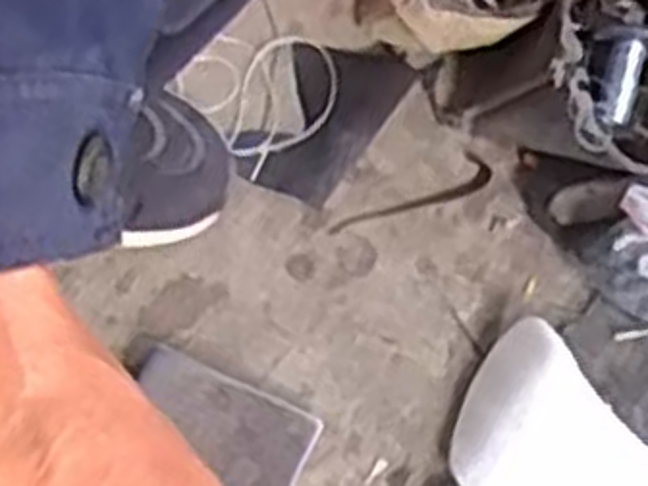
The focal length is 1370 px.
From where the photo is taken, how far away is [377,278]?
752 millimetres

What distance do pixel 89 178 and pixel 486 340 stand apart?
1.381ft

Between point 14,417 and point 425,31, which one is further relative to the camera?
point 425,31

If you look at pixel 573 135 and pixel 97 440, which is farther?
pixel 573 135

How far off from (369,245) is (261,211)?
6.2cm

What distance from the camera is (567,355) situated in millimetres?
721

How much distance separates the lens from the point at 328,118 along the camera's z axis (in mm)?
756

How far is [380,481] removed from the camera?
727mm

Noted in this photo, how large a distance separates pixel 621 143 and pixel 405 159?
0.12 m

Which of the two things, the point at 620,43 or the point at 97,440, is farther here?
the point at 620,43

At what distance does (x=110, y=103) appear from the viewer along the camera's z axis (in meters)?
0.36

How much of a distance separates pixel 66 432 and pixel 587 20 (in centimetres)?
49.4

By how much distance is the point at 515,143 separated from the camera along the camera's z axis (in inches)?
29.79

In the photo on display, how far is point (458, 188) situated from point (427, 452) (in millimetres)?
146

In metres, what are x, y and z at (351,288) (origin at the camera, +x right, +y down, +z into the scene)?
(0.015, 0.025, 0.750)

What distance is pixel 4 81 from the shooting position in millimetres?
327

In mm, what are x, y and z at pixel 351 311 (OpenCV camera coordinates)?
(15, 37, 747)

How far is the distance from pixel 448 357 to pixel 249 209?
0.439 ft

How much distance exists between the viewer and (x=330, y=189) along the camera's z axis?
2.465 ft

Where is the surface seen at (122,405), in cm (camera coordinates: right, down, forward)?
(-4.7, 3.8, 31.9)

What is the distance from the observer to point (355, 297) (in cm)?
74.9
